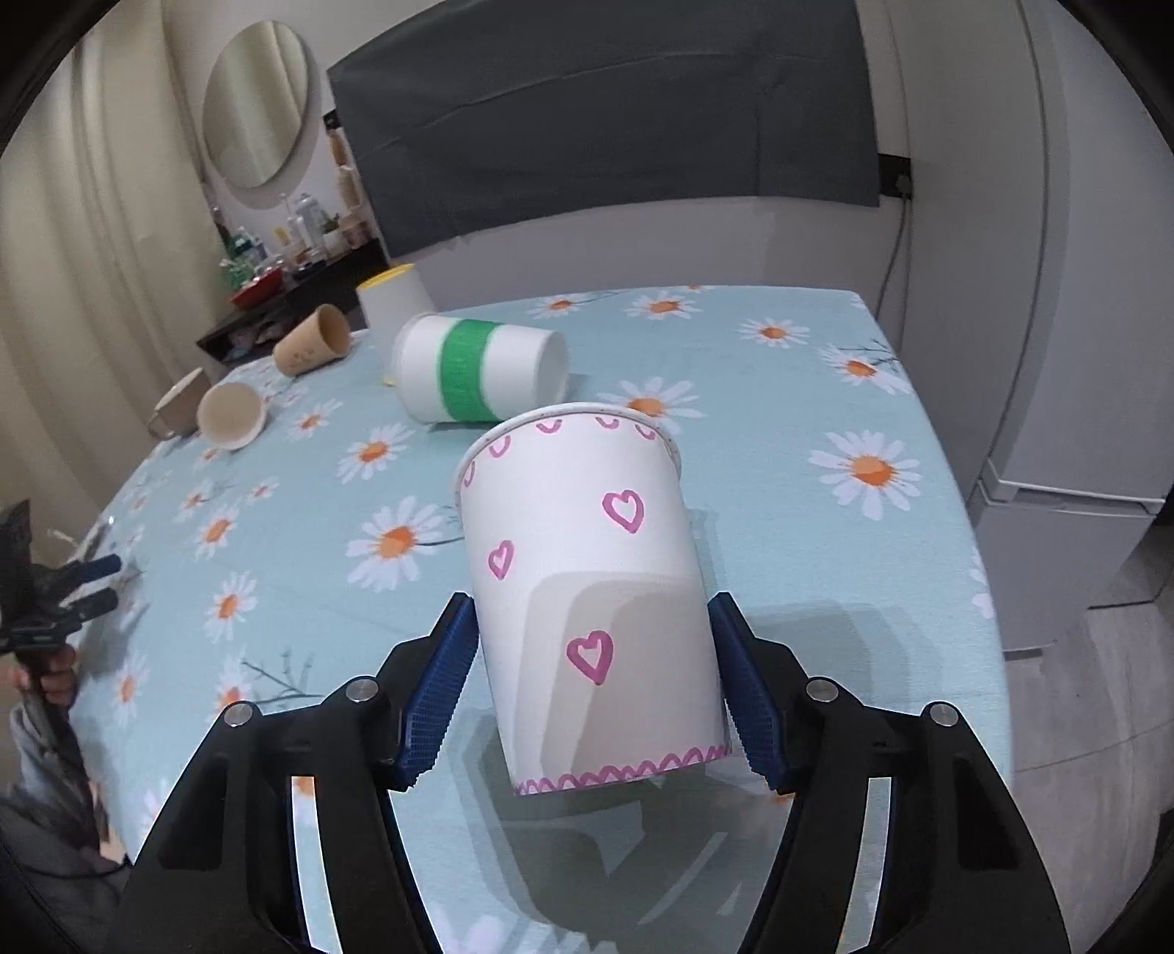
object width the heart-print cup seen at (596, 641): 2 inches
